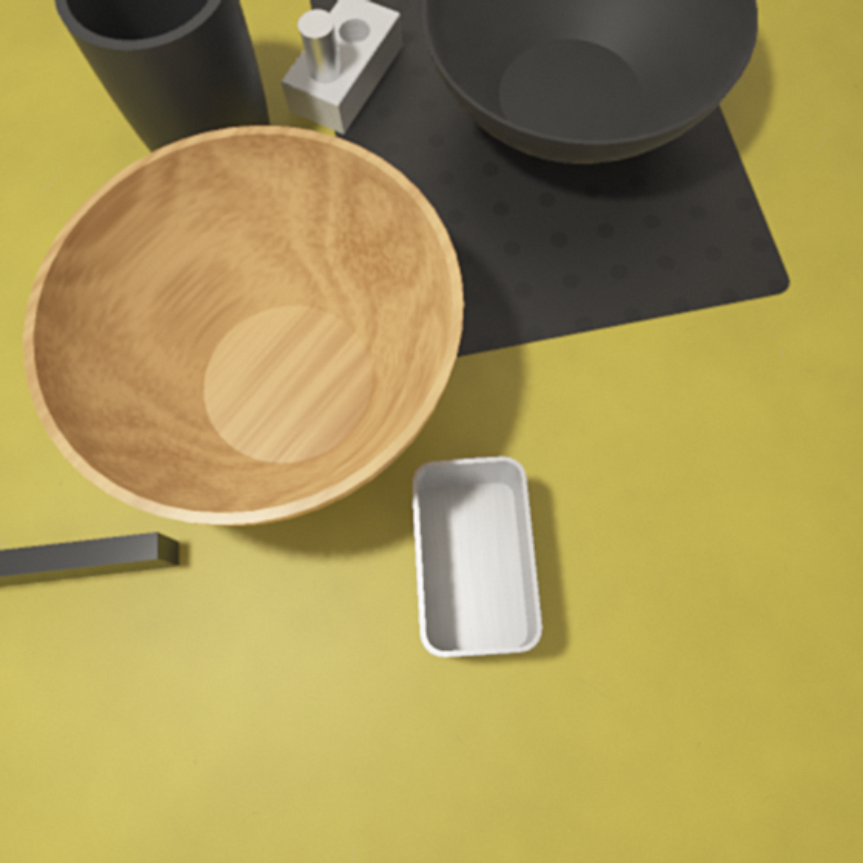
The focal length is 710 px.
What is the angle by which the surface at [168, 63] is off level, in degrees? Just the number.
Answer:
90
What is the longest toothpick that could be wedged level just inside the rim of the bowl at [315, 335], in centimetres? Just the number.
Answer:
15.4
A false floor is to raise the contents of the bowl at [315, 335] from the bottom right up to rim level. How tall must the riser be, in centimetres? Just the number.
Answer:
7.3
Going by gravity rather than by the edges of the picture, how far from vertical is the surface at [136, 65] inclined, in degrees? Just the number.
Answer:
0
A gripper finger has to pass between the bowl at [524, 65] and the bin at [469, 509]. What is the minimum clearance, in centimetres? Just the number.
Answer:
13.8
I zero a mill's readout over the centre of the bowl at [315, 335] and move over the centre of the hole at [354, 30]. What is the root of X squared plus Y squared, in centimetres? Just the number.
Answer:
19.1
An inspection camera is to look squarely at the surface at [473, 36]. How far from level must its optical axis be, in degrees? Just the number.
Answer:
42
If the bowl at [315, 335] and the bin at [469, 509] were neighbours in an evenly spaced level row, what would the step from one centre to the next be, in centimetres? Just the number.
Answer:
11.9
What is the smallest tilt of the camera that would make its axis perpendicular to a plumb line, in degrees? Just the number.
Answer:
72
